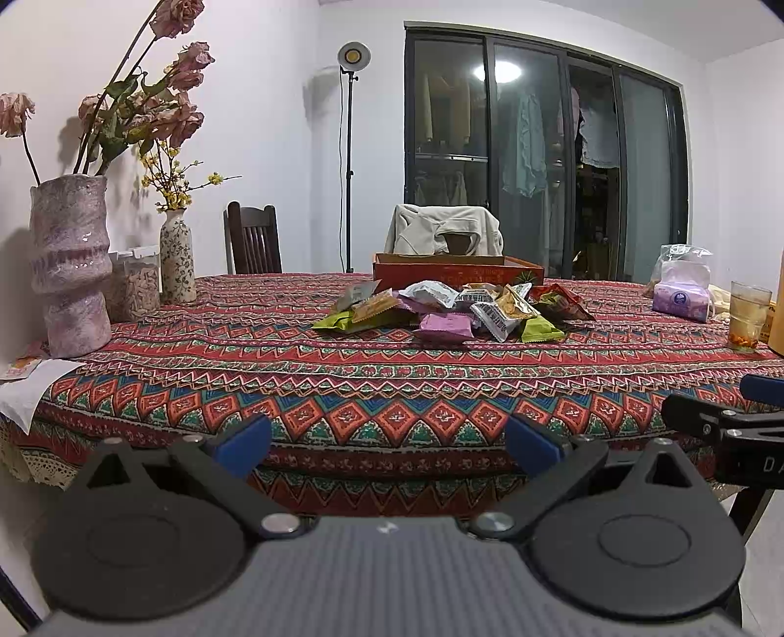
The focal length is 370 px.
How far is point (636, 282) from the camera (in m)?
2.318
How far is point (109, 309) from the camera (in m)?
0.504
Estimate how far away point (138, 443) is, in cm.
24.7
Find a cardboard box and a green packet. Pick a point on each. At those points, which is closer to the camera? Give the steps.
Cardboard box: pixel (396, 270), depth ≈ 63.3 cm
Green packet: pixel (338, 321), depth ≈ 46.0 cm
Compare the depths: 46.0 < 63.3
Answer: green packet
